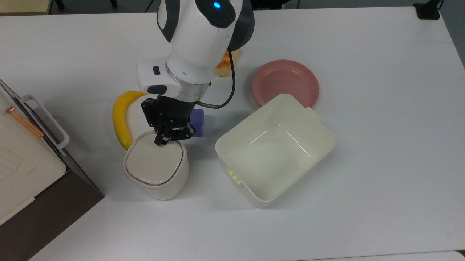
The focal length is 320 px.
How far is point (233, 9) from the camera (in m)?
0.516
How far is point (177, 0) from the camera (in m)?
0.534
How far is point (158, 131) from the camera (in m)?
0.699
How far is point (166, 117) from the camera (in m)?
0.667
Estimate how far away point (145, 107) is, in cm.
67.4
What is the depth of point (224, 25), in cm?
48.8
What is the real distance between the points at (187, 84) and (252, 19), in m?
0.178
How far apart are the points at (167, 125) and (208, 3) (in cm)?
27.7
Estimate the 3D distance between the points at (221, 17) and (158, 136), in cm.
32.5
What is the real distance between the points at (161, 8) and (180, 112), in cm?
19.0
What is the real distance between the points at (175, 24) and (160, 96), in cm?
14.6
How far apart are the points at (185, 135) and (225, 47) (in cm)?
22.6
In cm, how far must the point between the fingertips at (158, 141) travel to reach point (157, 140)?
1.1
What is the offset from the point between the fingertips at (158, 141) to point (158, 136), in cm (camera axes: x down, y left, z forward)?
-1.3, -0.7, -2.9
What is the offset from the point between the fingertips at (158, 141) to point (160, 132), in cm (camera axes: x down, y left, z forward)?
-2.2, -1.1, -3.2
